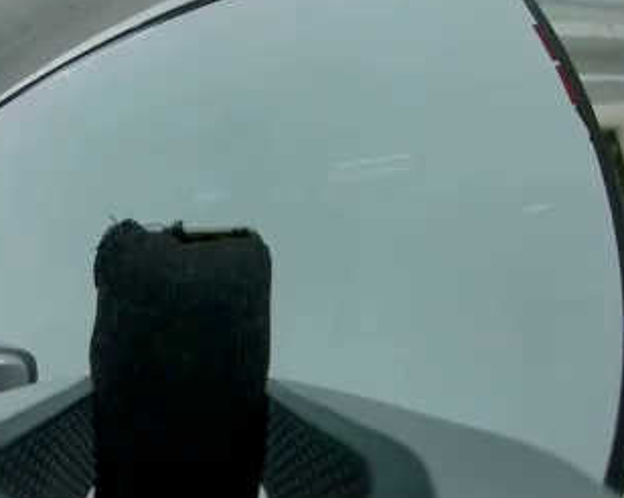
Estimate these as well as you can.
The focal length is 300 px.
Operator: please estimate depth for the black felt eraser at (181, 385)
A: 19 millimetres
B: 79 millimetres
C: 39 millimetres
Robot: B
Operator: please estimate depth for the whiteboard at (361, 203)
A: 354 millimetres
B: 170 millimetres
Robot: A
Operator: please estimate depth for the spot at pixel (462, 215)
A: 116 millimetres
B: 201 millimetres
C: 346 millimetres
Robot: C
Operator: please estimate depth for the spot at pixel (152, 150)
A: 380 millimetres
B: 125 millimetres
C: 218 millimetres
D: 72 millimetres
Robot: A
Operator: please estimate depth for the spot at pixel (217, 347)
A: 26 millimetres
B: 85 millimetres
C: 15 millimetres
D: 47 millimetres
Robot: B
